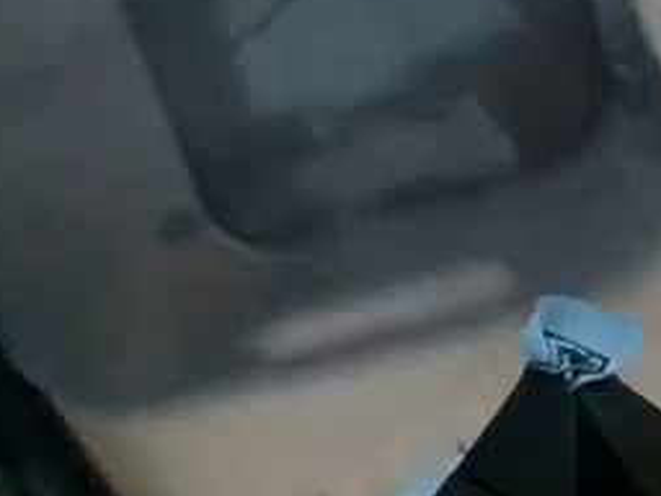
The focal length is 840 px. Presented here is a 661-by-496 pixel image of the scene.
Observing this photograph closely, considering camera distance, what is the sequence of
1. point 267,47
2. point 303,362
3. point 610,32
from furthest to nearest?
point 303,362 → point 267,47 → point 610,32

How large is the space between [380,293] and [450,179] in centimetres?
3.9

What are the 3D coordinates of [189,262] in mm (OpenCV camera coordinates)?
(-39, 4, 255)

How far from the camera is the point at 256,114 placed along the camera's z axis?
23.6cm

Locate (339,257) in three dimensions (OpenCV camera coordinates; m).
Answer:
(0.003, 0.003, 0.241)

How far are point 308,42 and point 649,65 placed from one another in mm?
89

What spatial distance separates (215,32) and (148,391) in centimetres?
11.2

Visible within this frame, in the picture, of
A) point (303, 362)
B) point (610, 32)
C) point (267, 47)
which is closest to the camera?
point (610, 32)

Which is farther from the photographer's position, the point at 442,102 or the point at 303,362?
the point at 303,362

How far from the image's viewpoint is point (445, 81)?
21.8 centimetres

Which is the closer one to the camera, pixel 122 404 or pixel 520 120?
pixel 520 120

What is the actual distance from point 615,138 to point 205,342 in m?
0.135

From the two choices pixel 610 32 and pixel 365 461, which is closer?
pixel 610 32

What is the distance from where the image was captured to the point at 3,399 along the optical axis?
0.263 meters

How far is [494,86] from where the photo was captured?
215 mm

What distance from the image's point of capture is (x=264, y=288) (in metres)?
0.251

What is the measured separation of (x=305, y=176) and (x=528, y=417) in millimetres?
158

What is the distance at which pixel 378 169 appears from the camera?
0.755 feet

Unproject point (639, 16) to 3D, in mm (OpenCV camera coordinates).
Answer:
(77, -58, 199)

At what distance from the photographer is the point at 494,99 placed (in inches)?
8.49

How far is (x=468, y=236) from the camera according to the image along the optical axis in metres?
0.229

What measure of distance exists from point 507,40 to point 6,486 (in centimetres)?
20.0

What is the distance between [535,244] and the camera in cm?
22.4
